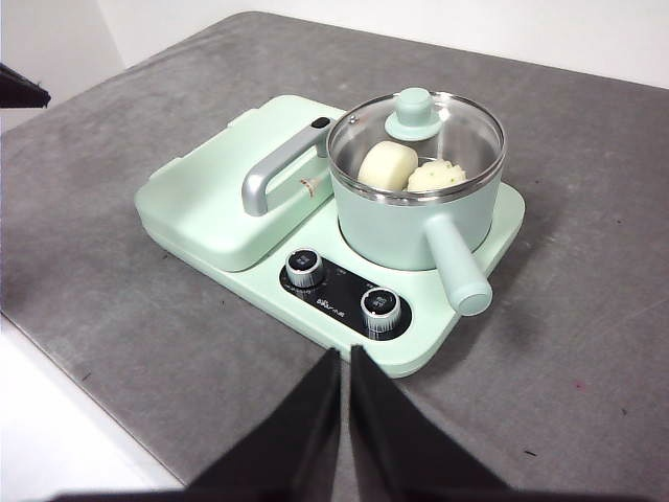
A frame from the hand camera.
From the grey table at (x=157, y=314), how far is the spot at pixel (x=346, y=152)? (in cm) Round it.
Around 26 cm.

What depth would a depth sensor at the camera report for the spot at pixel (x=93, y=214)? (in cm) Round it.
Around 62 cm.

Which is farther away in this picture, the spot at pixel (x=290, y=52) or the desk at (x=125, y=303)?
The spot at pixel (x=290, y=52).

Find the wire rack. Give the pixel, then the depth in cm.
There isn't a wire rack in this view.

